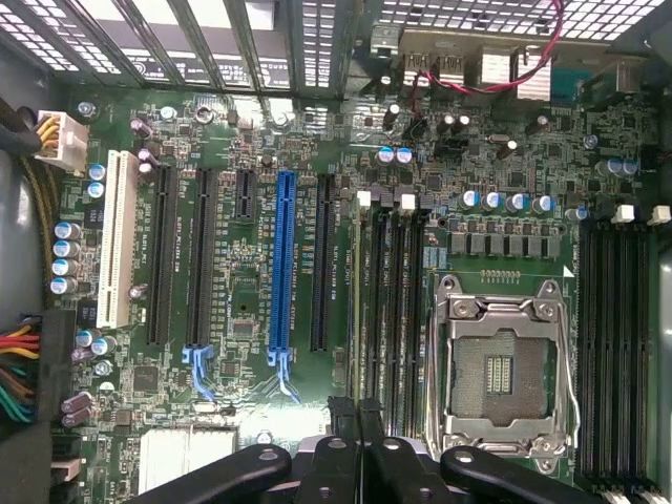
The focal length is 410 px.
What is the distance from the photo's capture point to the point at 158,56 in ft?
0.607

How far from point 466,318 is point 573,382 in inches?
2.71

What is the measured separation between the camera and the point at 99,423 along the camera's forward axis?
20.4cm

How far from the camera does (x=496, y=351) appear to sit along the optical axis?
215 millimetres

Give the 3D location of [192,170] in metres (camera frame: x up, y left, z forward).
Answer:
(0.045, 0.074, 0.213)

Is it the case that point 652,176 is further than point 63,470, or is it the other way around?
point 652,176

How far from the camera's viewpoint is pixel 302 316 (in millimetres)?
213

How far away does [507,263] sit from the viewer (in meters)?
0.220

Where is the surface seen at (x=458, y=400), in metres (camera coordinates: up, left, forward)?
(-0.074, -0.064, 0.213)

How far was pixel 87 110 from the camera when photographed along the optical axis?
0.210 metres

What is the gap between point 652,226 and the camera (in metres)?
0.214

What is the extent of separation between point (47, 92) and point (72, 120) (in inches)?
0.95

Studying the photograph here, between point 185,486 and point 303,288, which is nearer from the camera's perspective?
point 185,486

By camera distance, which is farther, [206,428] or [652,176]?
[652,176]

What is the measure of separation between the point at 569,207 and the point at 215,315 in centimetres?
19.7

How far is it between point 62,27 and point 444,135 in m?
0.179

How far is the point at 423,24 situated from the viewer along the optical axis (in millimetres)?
183
